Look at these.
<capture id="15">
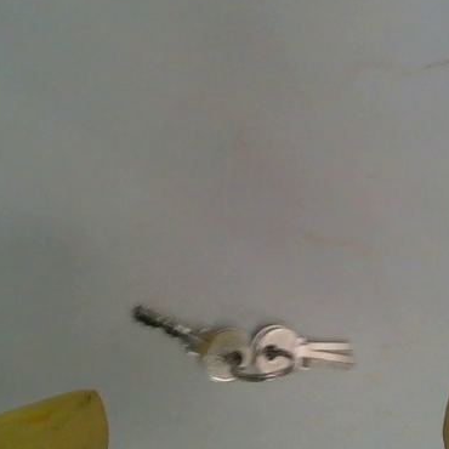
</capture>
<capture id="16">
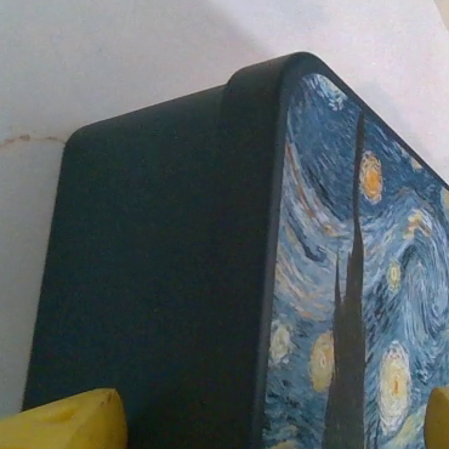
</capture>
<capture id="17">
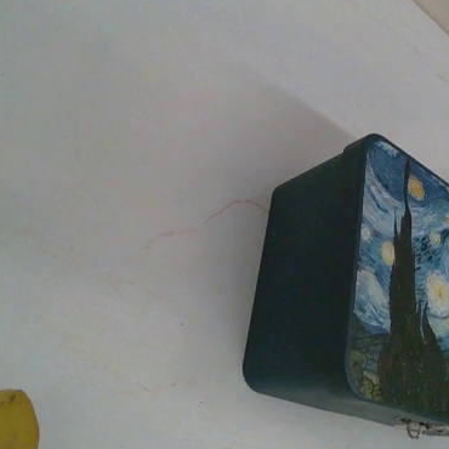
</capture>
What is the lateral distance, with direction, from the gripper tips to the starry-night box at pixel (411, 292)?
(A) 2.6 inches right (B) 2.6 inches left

A

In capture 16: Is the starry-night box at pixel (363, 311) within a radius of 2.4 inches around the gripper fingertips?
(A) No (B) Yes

B

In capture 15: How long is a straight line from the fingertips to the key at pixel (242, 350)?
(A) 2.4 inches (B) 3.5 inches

A

